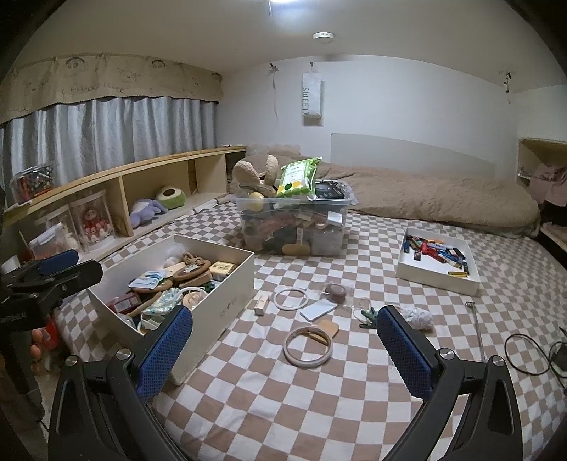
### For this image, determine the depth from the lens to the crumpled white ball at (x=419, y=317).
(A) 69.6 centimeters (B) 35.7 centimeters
(B)

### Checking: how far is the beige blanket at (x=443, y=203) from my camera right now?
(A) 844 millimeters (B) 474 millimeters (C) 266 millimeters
(A)

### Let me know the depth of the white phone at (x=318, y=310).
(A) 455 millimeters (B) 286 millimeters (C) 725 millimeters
(A)

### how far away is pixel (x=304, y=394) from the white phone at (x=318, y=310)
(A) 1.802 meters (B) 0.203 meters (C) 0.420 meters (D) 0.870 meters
(B)

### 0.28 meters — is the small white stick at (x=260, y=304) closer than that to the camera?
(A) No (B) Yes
(A)

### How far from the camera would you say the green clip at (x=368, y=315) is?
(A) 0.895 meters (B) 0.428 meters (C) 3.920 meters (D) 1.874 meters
(B)

